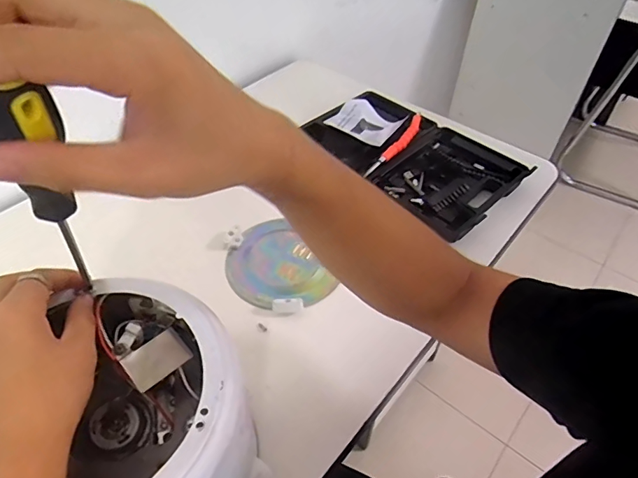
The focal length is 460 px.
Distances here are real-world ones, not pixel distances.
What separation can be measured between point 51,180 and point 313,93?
0.812 metres

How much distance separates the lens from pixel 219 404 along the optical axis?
31.1 cm

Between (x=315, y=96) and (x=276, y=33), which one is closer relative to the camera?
(x=315, y=96)

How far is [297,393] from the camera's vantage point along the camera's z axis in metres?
0.493

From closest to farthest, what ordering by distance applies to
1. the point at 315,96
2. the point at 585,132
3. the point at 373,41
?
the point at 315,96 < the point at 373,41 < the point at 585,132

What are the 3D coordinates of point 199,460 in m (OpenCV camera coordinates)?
(-0.076, 0.141, 0.289)

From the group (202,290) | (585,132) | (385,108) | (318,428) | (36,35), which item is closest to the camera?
(36,35)

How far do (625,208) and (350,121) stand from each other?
4.529 feet

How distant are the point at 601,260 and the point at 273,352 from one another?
4.276ft

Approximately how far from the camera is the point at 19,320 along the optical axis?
27.9 cm

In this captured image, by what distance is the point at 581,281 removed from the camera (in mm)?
1504

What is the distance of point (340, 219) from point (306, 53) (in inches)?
40.66

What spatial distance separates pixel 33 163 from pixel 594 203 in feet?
6.055

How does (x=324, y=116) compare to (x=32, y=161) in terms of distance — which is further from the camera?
(x=324, y=116)

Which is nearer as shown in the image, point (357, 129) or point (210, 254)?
point (210, 254)

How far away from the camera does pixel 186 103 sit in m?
0.196

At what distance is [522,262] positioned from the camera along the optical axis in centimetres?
157.0

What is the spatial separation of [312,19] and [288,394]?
99.4 cm

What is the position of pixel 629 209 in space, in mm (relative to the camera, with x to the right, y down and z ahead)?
(1128, -108, 1654)

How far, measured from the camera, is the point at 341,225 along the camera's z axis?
0.310 meters

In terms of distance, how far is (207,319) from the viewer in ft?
1.155

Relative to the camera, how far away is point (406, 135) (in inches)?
28.83

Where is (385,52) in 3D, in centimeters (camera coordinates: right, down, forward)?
(17.7, -50.1, 121.9)
